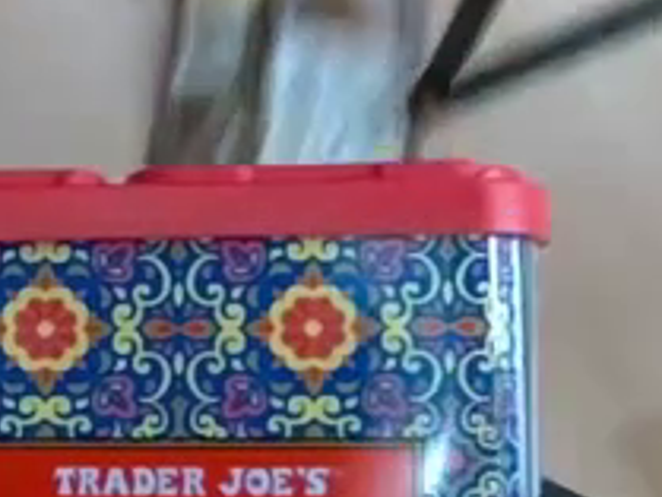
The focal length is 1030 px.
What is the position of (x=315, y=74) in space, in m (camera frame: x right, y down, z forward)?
(-0.006, -0.051, 0.315)

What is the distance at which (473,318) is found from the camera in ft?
0.284

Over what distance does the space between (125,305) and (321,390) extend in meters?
0.017

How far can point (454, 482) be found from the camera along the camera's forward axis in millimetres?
84

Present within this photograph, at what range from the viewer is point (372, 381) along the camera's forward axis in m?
0.084

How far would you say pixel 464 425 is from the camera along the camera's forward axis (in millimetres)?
85

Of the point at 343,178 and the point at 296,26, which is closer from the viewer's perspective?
the point at 343,178

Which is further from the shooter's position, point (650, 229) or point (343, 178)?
point (650, 229)

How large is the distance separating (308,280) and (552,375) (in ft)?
0.740

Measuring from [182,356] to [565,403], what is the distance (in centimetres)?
23.0

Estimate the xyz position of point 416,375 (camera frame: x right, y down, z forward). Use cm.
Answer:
(0.6, 1.0, 8.5)

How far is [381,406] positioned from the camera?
8.4cm

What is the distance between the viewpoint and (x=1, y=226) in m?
0.081

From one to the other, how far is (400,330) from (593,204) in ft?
0.817

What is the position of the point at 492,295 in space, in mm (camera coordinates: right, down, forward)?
(12, 4, 88)

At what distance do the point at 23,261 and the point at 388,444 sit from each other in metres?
0.033

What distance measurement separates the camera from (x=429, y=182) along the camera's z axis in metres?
0.088

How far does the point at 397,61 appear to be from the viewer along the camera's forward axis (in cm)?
32.9

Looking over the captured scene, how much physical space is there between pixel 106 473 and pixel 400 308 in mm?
27

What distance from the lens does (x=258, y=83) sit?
0.312 m
